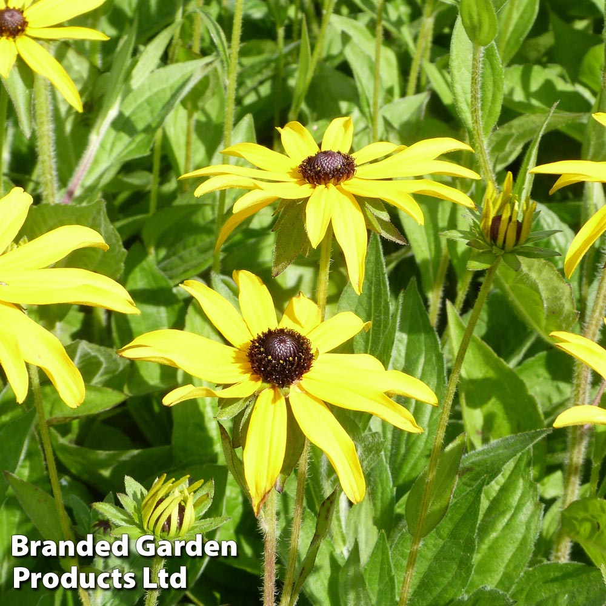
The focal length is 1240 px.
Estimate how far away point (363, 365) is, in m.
0.277
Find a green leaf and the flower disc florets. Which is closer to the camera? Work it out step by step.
Green leaf: pixel (429, 371), depth ≈ 35.7 cm
Flower disc florets: pixel (280, 356), depth ≈ 26.9 cm
Compare the depths: 26.9 < 35.7
Closer: flower disc florets
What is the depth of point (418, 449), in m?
0.361
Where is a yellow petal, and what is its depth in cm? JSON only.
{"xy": [190, 355], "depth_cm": 27.1}
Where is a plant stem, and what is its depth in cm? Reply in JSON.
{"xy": [477, 116], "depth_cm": 34.5}
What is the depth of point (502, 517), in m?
0.337
